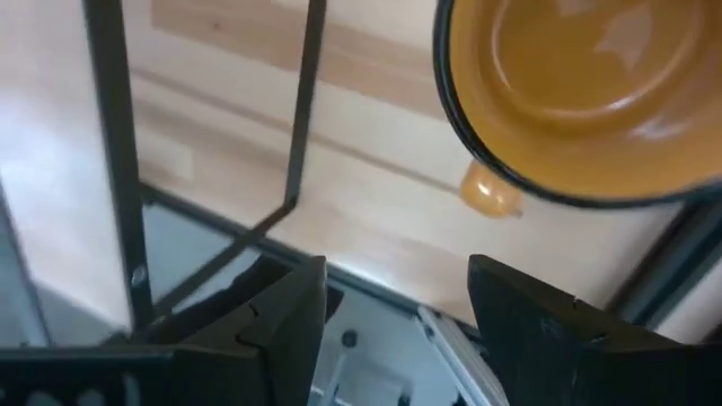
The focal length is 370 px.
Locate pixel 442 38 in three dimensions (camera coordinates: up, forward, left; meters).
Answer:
(0.055, 0.120, -0.027)

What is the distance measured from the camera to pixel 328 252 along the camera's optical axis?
30.0 centimetres

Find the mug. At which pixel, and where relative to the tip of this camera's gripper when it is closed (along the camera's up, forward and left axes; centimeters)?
(587, 103), offset (7.2, 8.3, -10.9)

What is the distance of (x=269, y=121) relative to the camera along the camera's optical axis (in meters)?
0.27

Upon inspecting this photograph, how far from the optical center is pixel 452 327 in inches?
10.93

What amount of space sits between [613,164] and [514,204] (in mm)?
39

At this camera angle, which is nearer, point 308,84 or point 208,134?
point 308,84

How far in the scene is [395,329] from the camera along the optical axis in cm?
31.0

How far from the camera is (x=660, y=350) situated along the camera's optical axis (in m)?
0.04

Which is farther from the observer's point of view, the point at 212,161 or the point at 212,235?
the point at 212,235

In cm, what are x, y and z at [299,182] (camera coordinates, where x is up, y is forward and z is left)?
(1.7, 28.1, 4.8)

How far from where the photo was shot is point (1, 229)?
0.539ft

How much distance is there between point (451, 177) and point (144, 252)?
0.18 meters

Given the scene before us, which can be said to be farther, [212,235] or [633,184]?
[212,235]

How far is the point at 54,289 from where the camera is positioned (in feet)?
0.59

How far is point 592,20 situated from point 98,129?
0.718 ft

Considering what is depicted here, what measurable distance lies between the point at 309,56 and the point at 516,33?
12.4 cm

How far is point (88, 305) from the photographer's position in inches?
6.83
